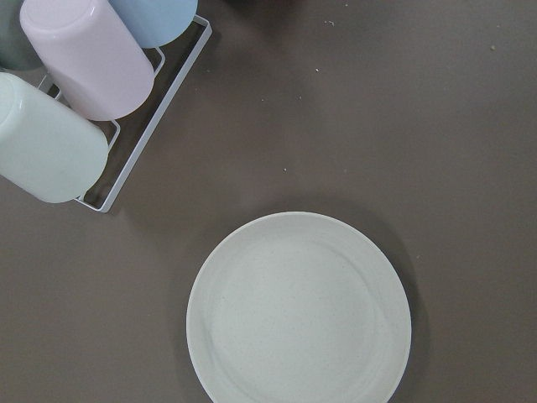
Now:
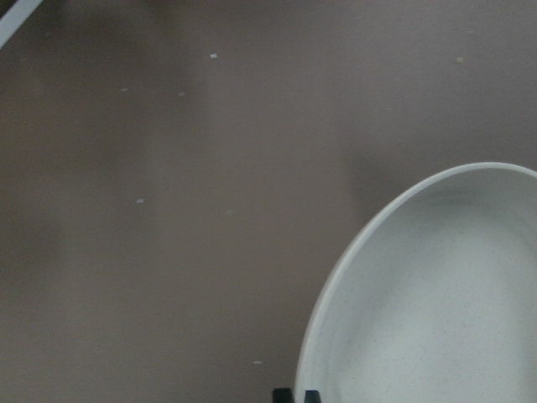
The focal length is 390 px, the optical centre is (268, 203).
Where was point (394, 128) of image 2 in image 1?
[424, 112]
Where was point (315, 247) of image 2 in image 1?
[379, 197]
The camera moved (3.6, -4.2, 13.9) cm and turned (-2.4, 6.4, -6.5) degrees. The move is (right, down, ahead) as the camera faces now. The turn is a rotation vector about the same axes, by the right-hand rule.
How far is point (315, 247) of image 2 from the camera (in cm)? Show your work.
In image 1: (379, 197)
Lens distortion: small
With the camera's turn undone = (379, 197) rotated by (2.4, -6.4, 6.5) degrees = (334, 191)
Parallax in y = 191 - 247 = -56 px
Pixels from centre = 191 - 203 = -12 px
Depth = (focal length × move down - pixels from centre × move ahead) / parallax = (390 × (-4.2) - (-12) × 13.9) / (-56) = (-1638 - (-166.8)) / (-56) = -1471.2 / (-56) = 26.3 cm
